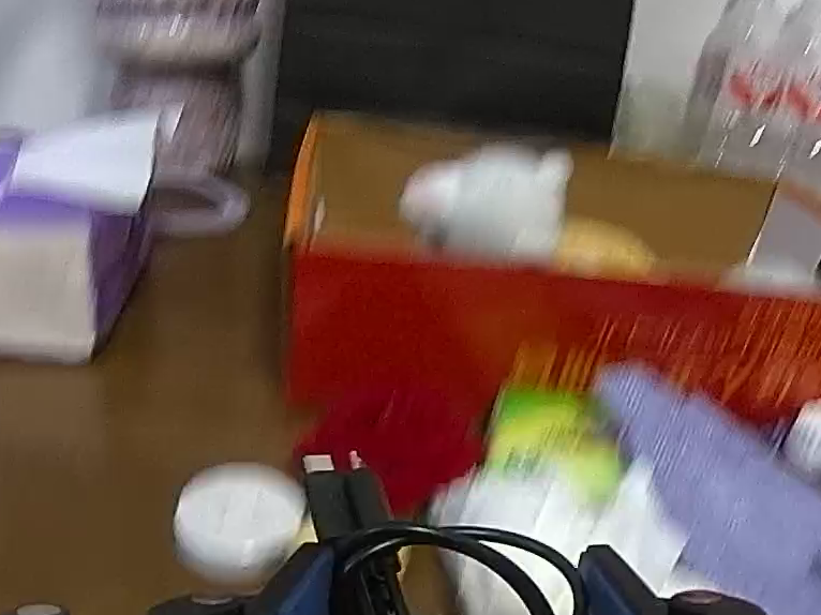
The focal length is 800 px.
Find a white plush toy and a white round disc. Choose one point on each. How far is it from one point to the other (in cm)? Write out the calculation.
White plush toy: pixel (492, 193), depth ~ 29.6 cm
White round disc: pixel (240, 520), depth ~ 24.0 cm
Gap across the image ~ 13.8 cm
Depth gap = 29.6 - 24.0 = 5.6 cm
Total distance = sqrt(gap across the image**2 + depth gap**2) = sqrt(13.8**2 + 5.6**2) = 14.9 cm
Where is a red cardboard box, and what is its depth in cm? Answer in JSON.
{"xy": [572, 332], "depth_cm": 31.2}
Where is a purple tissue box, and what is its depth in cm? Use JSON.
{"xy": [26, 257], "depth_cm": 30.1}
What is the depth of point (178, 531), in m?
0.233
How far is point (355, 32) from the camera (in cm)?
54.5
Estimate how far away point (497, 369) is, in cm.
31.6
